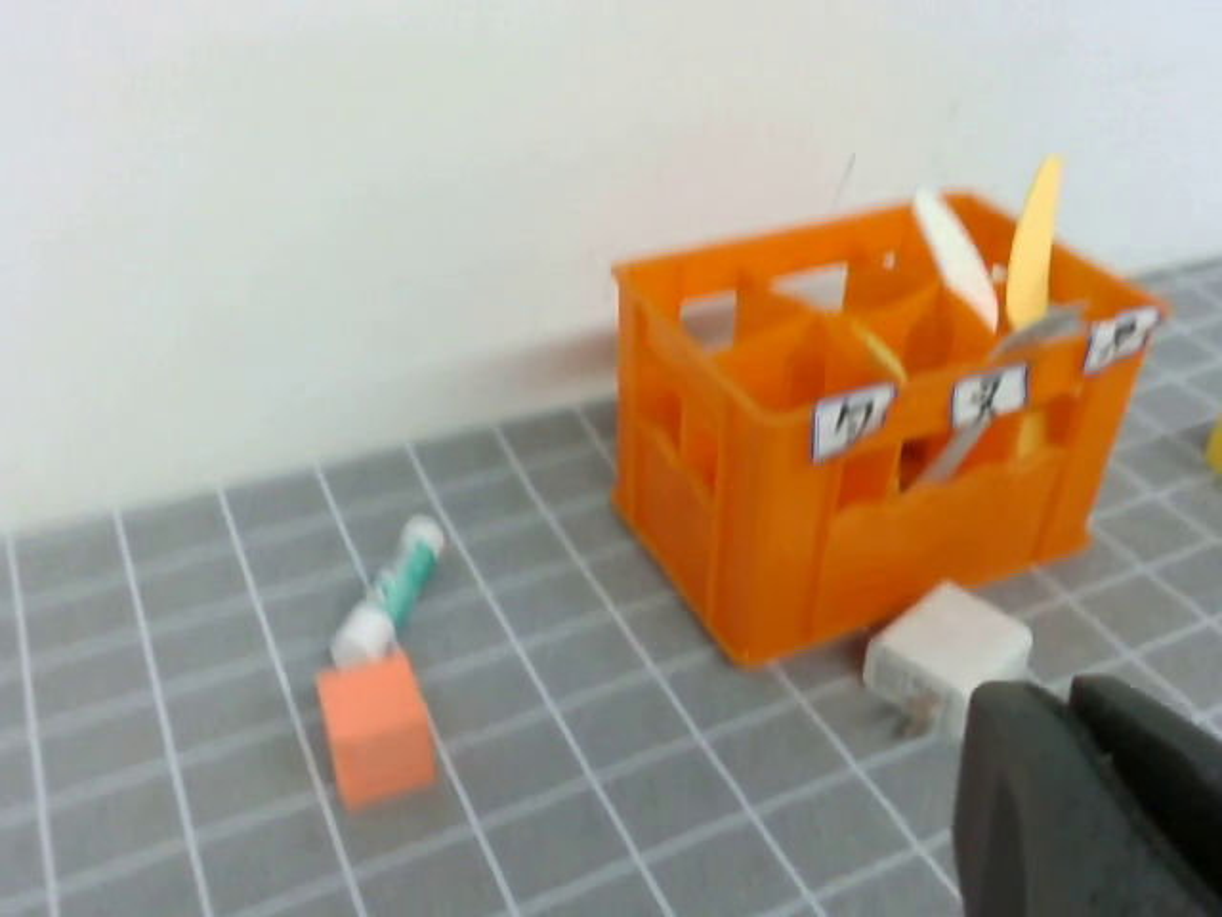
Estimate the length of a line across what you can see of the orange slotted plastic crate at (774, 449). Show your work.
True size ≈ 22.5 cm
Opposite edges: (618, 478), (1138, 369)
Size in the image = √((1138 - 618)² + (478 - 369)²) = 531 px
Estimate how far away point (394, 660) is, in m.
0.435
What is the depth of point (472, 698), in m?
0.466
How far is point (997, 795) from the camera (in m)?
0.100
